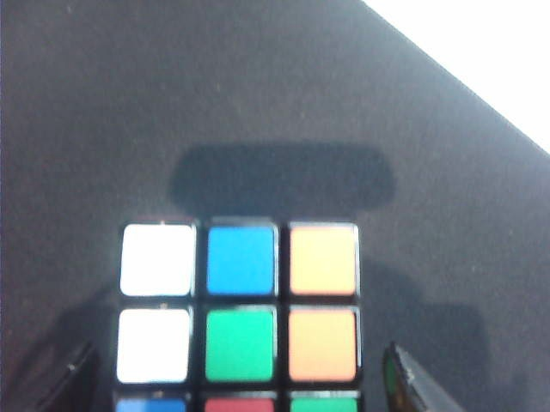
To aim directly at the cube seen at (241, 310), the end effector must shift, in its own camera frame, up.
